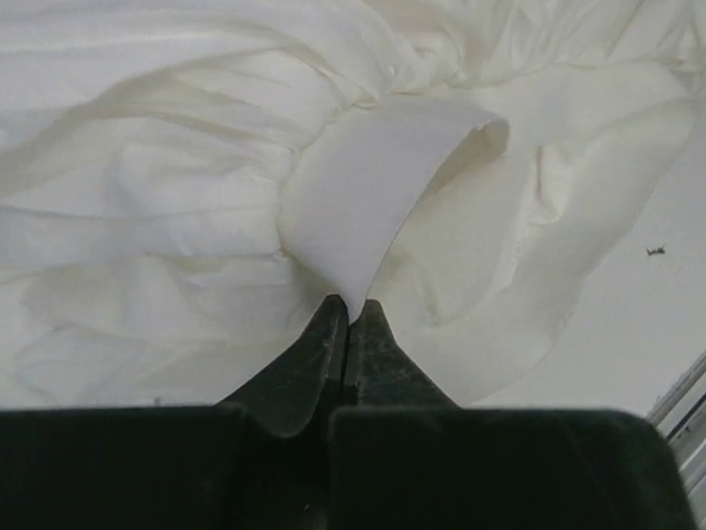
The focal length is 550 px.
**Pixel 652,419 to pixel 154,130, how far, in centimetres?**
31.6

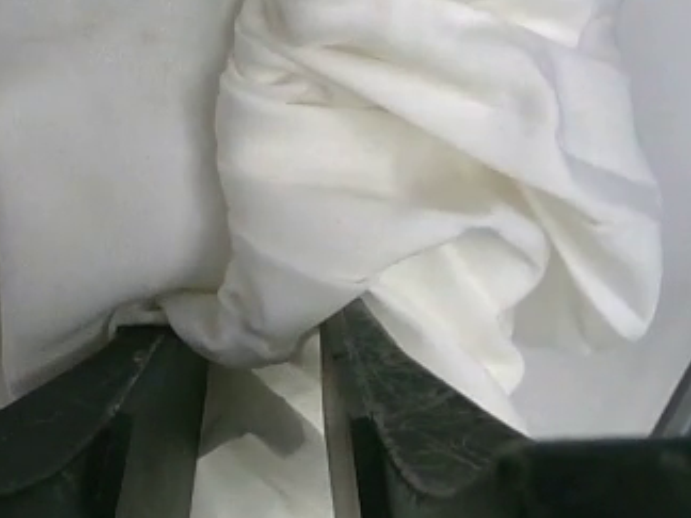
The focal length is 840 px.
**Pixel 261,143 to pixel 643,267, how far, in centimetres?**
7.6

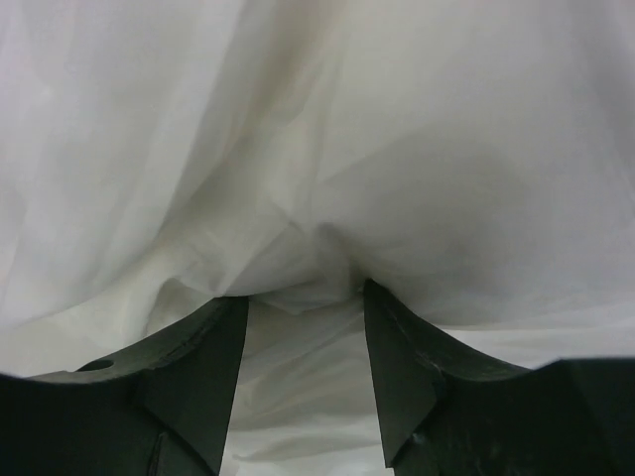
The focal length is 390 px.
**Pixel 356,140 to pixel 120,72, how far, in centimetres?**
7.6

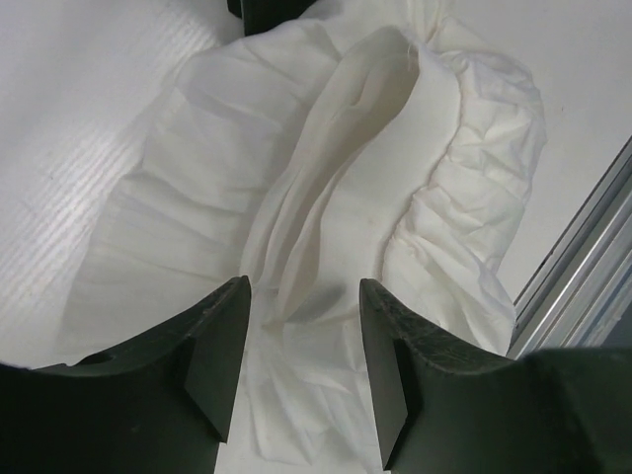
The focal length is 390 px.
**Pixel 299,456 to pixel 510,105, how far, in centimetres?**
25.0

